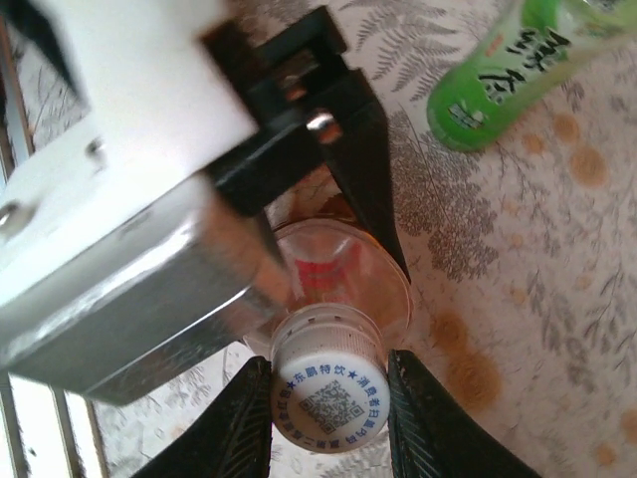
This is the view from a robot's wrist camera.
Q: Knock the white cap at (330,388) into the green bottle at (540,40): which way does the green bottle at (540,40) go on camera, left or right?
A: right
Q: Imagine looking back at the camera from the far side of the scene. Would the green bottle at (540,40) be on your right or left compared to the white cap at (330,388)?
A: left
Q: Once the picture is rotated 180 degrees, which would have the smaller top-origin y pixel value, the green bottle at (540,40) or the white cap at (330,388)?
A: the white cap
Q: When rendering a z-buffer whose values increase with distance from the camera, which has the smaller value, the white cap at (330,388) or the green bottle at (540,40)?
A: the white cap
